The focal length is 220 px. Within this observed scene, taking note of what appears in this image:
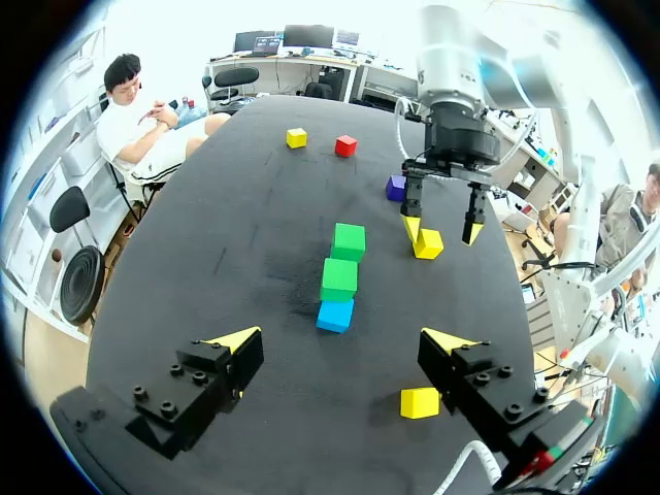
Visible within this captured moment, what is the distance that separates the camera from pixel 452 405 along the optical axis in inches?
2.37

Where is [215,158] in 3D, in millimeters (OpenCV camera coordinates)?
(-243, -183, 344)

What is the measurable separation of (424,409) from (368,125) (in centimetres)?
61.0

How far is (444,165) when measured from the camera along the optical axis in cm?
23.9

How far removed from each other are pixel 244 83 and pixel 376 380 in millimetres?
1679

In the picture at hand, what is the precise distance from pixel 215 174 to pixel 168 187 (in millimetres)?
96

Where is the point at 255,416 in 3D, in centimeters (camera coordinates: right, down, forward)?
(-8.3, 16.0, 15.5)

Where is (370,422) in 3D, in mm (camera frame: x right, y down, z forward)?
(31, 174, 170)

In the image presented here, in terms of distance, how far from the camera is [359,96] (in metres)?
2.020

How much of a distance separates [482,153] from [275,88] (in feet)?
10.107

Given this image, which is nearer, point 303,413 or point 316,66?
point 303,413

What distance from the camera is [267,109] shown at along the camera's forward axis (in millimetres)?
493

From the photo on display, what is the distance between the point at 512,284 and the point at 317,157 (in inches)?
17.20

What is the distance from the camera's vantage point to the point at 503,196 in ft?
5.068

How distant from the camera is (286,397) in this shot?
0.568ft

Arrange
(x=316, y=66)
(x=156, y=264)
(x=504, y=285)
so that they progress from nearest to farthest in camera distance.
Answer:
(x=156, y=264) → (x=504, y=285) → (x=316, y=66)

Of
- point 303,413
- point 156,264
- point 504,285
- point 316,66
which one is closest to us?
point 303,413

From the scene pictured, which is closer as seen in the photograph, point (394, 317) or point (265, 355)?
point (265, 355)

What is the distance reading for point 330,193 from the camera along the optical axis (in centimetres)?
33.2

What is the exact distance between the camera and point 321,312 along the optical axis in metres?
0.199

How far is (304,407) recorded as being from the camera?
17.0cm

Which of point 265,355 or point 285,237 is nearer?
point 265,355

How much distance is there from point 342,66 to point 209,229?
88.22 inches
